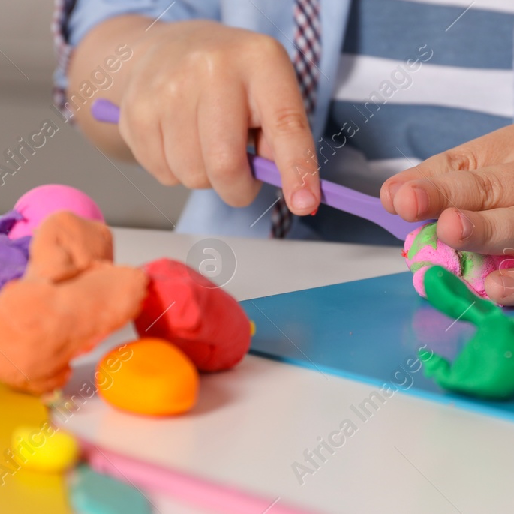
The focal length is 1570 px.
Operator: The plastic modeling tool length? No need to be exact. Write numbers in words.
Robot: Fifteen centimetres.
